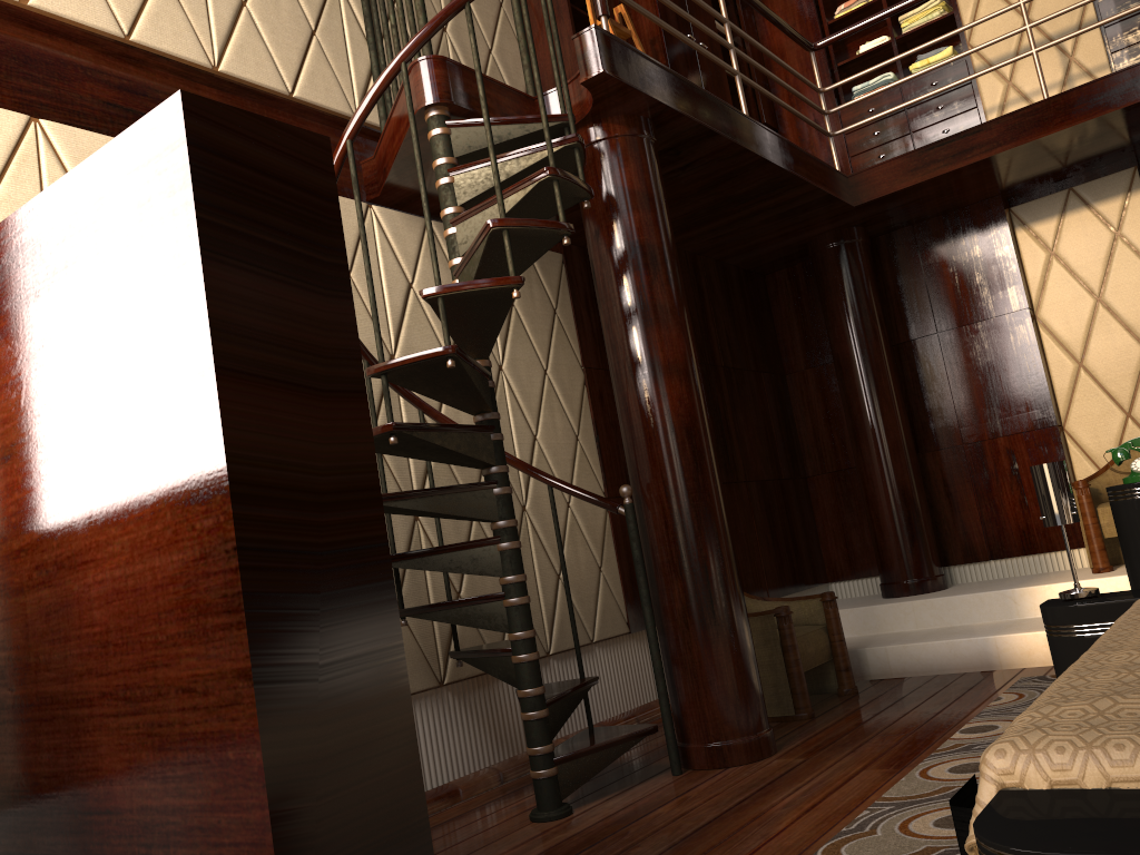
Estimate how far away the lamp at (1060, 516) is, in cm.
284.1
